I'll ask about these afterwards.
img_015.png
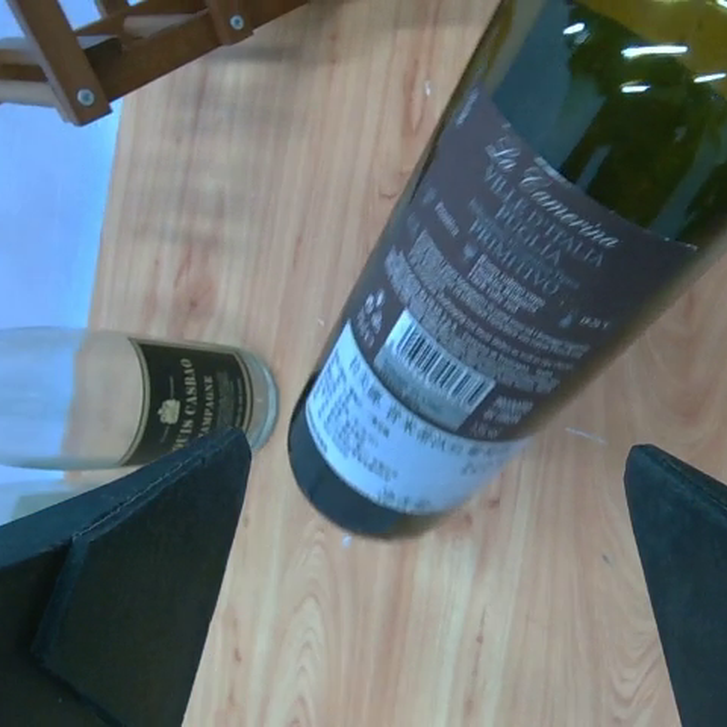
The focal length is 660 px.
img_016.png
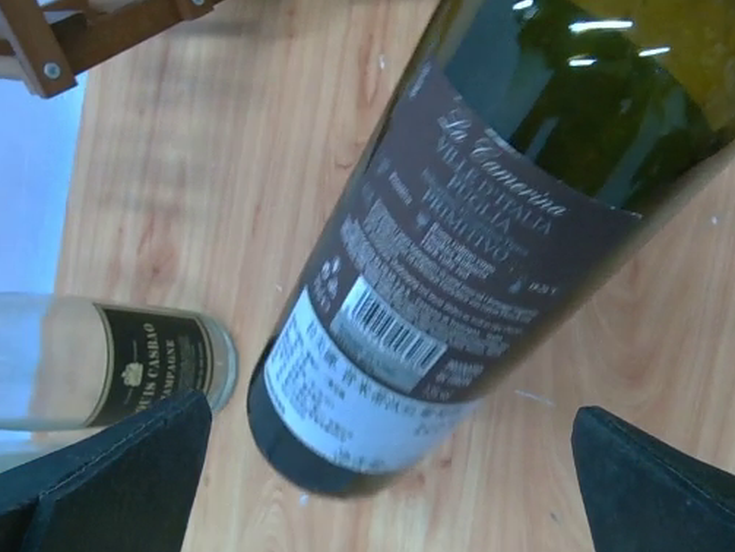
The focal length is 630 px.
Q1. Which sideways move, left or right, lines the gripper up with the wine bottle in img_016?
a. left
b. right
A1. b

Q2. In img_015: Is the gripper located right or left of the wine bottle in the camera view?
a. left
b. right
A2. a

